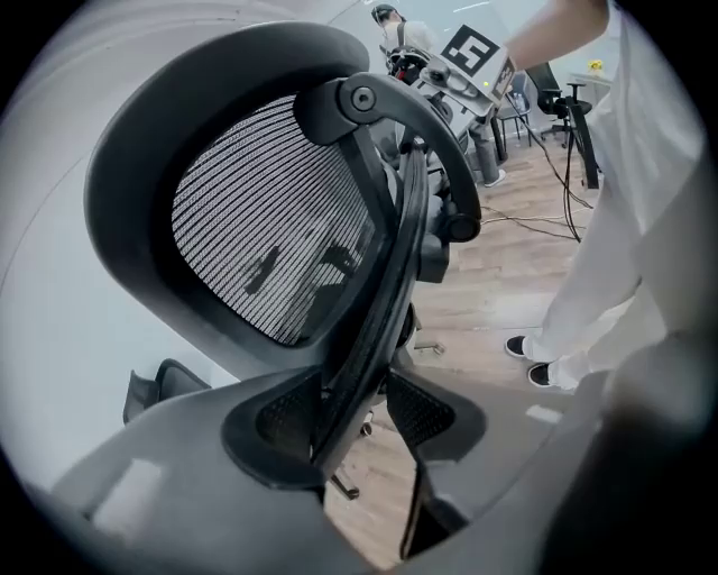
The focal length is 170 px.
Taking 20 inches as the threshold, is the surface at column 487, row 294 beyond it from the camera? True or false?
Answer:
True.
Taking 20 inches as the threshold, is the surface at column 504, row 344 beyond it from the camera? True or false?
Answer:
True.
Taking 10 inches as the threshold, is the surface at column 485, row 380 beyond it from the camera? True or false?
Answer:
True.
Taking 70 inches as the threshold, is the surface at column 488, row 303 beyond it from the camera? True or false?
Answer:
False.
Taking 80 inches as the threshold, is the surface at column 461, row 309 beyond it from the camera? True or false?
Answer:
False.
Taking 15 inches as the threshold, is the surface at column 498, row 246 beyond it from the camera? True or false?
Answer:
True.
